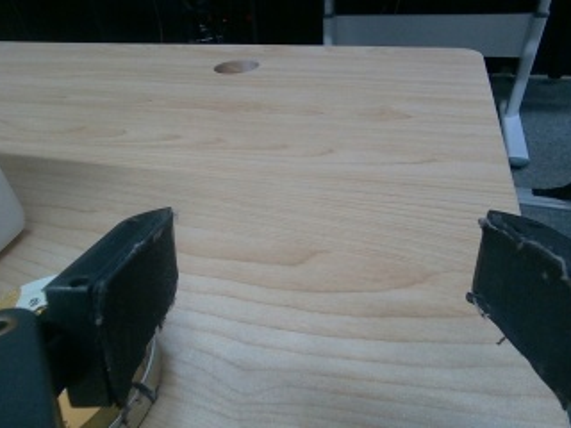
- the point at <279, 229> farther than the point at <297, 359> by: 0.060 m
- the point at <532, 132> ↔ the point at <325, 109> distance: 1.589 m
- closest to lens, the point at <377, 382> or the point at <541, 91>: the point at <377, 382>
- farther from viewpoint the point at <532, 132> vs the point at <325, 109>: the point at <532, 132>
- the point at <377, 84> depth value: 0.358 m
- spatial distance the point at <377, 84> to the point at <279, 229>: 0.220 m
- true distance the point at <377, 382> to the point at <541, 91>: 2.223 m
